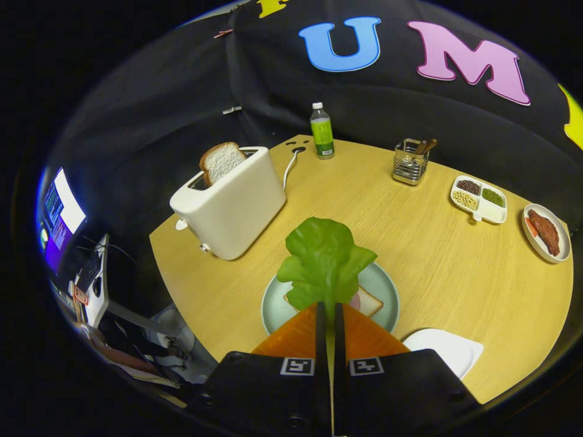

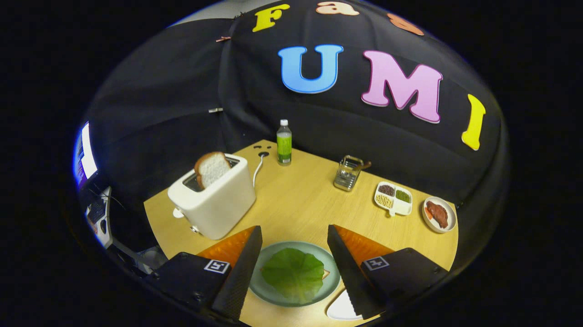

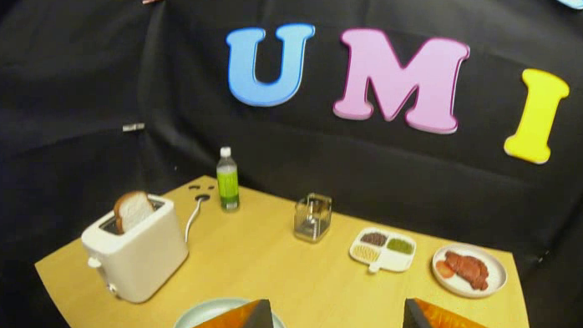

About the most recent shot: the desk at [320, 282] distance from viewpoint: 520 millimetres
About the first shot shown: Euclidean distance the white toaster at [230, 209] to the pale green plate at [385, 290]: 294 millimetres
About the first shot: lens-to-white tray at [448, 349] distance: 148 millimetres
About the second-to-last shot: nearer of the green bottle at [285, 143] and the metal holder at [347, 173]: the metal holder
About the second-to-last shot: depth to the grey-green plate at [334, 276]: 233 millimetres
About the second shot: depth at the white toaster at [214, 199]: 268 millimetres
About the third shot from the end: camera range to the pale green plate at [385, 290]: 253 millimetres
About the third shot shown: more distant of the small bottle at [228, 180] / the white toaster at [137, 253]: the small bottle
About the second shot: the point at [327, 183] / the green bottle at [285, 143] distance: 244 millimetres
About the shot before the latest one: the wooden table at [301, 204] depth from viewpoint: 450 millimetres
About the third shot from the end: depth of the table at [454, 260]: 253 millimetres
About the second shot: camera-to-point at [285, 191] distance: 498 millimetres
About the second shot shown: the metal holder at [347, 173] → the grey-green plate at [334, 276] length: 368 millimetres
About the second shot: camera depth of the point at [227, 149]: 1065 millimetres
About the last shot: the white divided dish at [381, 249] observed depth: 593 millimetres
